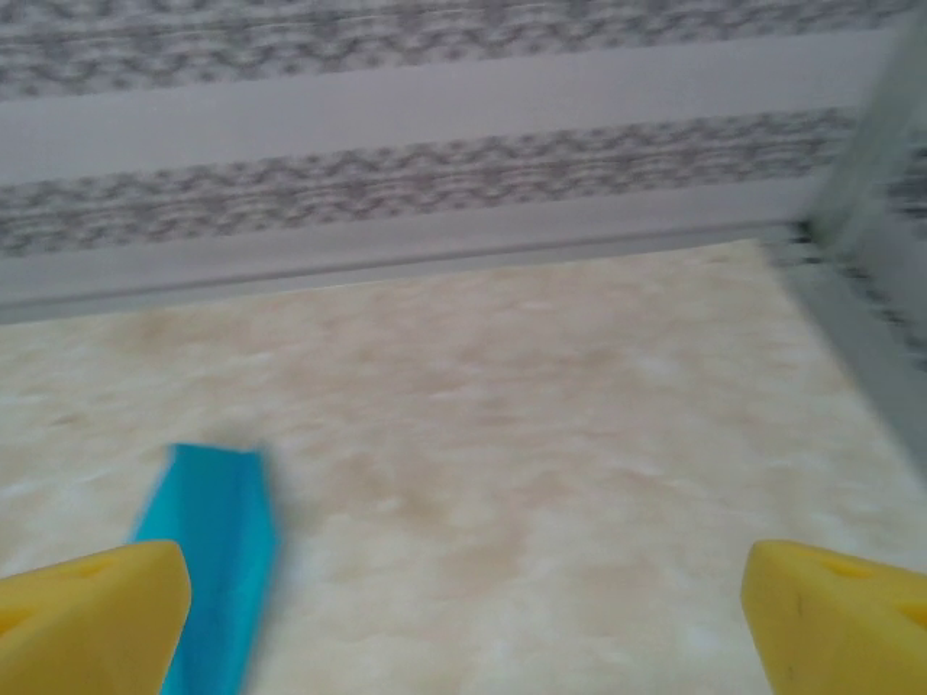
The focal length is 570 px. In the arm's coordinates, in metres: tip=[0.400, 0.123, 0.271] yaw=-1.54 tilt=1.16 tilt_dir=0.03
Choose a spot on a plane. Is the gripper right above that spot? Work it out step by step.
Plane: pixel (215, 565)
Going straight down, the gripper lands: below the picture
Error right in the picture ≈ -0.146 m
Error up in the picture ≈ 0.088 m
Picture right, in the arm's axes = (cos(yaw), sin(yaw)) = (cos(-1.54), sin(-1.54)) = (0.031, -1.000)
Picture up, in the arm's axes = (-sin(yaw), cos(yaw)) = (1.000, 0.031)
Move = error right × picture right + error up × picture up = -0.146 × (0.031, -1.000) + 0.088 × (1.000, 0.031) = (0.083, 0.149) m
New position = tip + move = (0.400, 0.123) + (0.083, 0.149) = (0.483, 0.272) m
Distance to move = √(0.083² + 0.149²) = 0.171 m
Lined up (within 0.02 m)? 0.171 ≥ 0.02, so no
